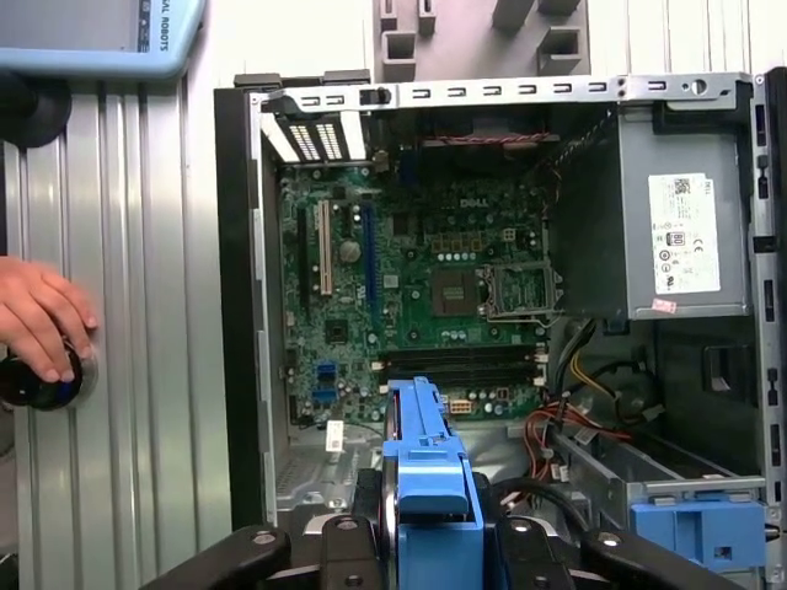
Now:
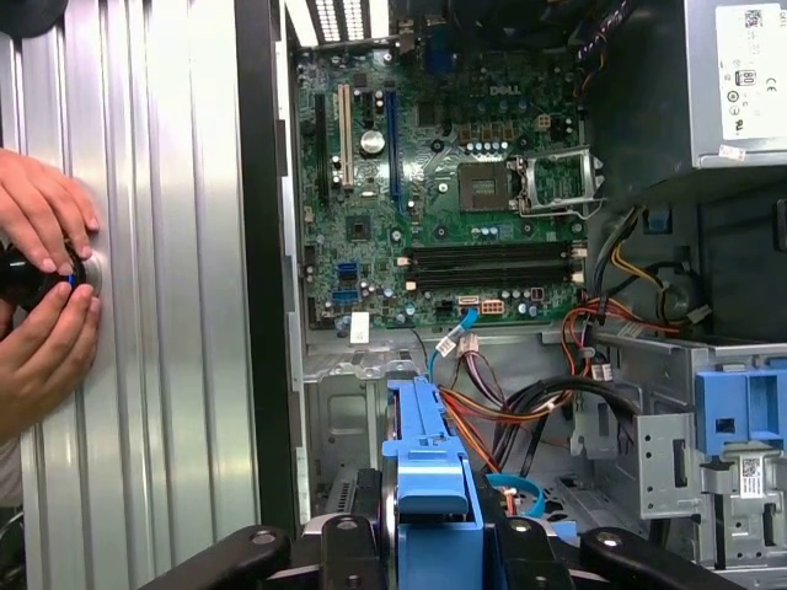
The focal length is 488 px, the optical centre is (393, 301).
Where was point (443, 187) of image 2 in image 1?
[415, 294]
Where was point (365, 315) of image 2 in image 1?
[340, 423]
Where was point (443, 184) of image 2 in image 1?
[415, 292]
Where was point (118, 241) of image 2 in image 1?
[113, 338]
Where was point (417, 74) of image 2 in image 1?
[393, 187]
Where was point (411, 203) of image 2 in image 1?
[386, 308]
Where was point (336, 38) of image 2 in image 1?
[316, 157]
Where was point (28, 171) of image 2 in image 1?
[29, 284]
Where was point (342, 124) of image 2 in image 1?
[321, 235]
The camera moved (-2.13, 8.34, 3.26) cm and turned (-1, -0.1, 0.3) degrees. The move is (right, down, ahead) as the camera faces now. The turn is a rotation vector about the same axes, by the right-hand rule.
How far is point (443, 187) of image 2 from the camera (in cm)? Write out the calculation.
In image 1: (415, 294)
Lens distortion: small
Without the rotation = (415, 294) rotated by (1, 0.1, -0.3) degrees = (416, 285)
Shift in y = 285 - 187 = 98 px
Pixels from centre = 285 - 301 = -16 px
Depth = (focal length × move down - pixels from centre × move ahead) / shift = (488 × 8.34 - (-16) × 3.26) / 98 = (4069.92 - (-52.16)) / 98 = 4122.08 / 98 = 42.1 cm
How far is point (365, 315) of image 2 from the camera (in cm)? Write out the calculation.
In image 1: (340, 423)
Lens distortion: small
Without the rotation = (340, 423) rotated by (1, 0.1, -0.3) degrees = (342, 414)
Shift in y = 414 - 315 = 99 px
Pixels from centre = 414 - 301 = 113 px
Depth = (focal length × move down - pixels from centre × move ahead) / shift = (488 × 8.34 - 113 × 3.26) / 99 = (4069.92 - 368.38) / 99 = 3701.54 / 99 = 37.4 cm
